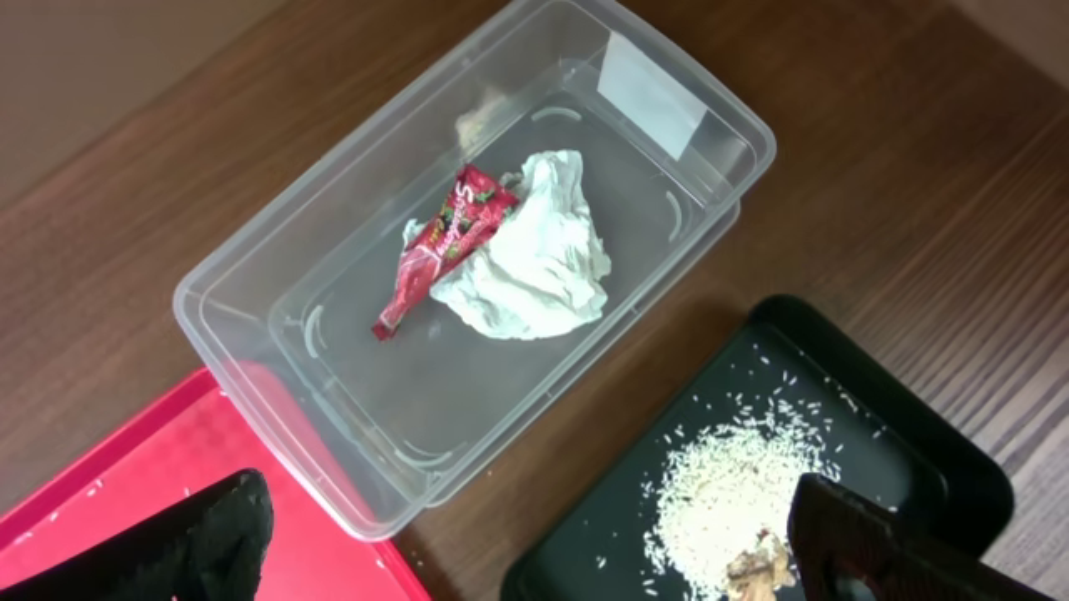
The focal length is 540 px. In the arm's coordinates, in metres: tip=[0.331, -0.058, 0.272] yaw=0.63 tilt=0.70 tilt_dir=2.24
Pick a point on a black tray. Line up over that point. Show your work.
Black tray: at (936, 451)
Where the gripper would land: (542, 462)
Gap right in the image ~ 0.259 m
Gap up in the image ~ 0.008 m
Image right, in the arm's axes = (cos(yaw), sin(yaw)) = (cos(0.63), sin(0.63)) = (0.808, 0.589)
Image up, in the arm's axes = (-sin(yaw), cos(yaw)) = (-0.589, 0.808)
Move = gap right * image right + gap up * image up = 0.259 * (0.808, 0.589) + 0.008 * (-0.589, 0.808) = (0.205, 0.159) m
New position = tip + move = (0.331, -0.058) + (0.205, 0.159) = (0.536, 0.101) m
Distance to move = sqrt(0.205**2 + 0.159**2) = 0.259 m
Lined up already (within 0.02 m)? 0.259 >= 0.02, so no
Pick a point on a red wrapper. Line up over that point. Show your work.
Red wrapper: at (445, 242)
Where the gripper would land: (542, 462)
Gap right in the image ~ -0.068 m
Gap up in the image ~ 0.147 m
Image right, in the arm's axes = (cos(yaw), sin(yaw)) = (cos(0.63), sin(0.63)) = (0.808, 0.589)
Image up, in the arm's axes = (-sin(yaw), cos(yaw)) = (-0.589, 0.808)
Move = gap right * image right + gap up * image up = -0.068 * (0.808, 0.589) + 0.147 * (-0.589, 0.808) = (-0.142, 0.079) m
New position = tip + move = (0.331, -0.058) + (-0.142, 0.079) = (0.189, 0.021) m
Distance to move = sqrt((-0.142)**2 + 0.079**2) = 0.162 m
Lined up already (within 0.02 m)? 0.162 >= 0.02, so no
